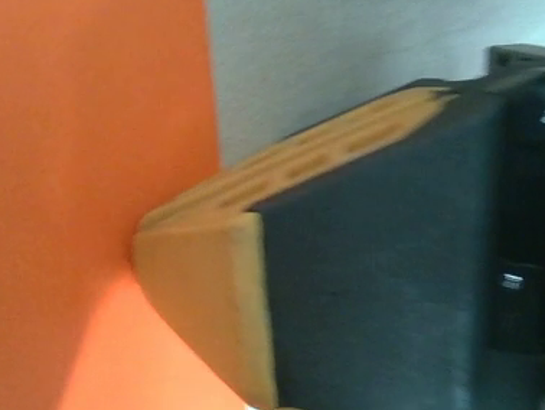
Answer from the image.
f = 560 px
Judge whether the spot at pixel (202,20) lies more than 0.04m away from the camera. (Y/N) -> Y
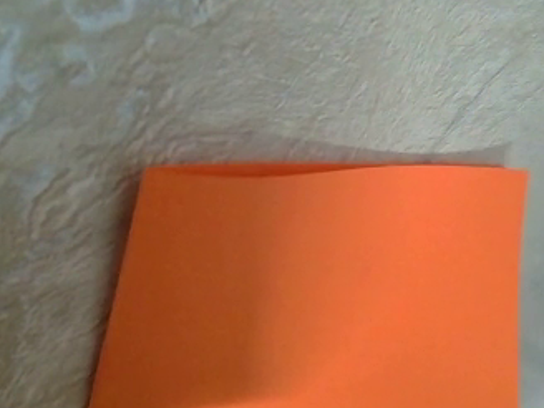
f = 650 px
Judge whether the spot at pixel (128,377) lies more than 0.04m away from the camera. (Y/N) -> Y
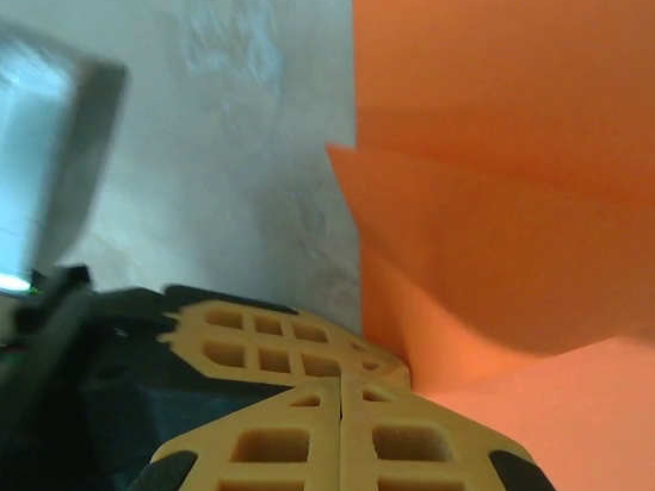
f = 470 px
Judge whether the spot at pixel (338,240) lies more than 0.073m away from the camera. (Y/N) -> Y
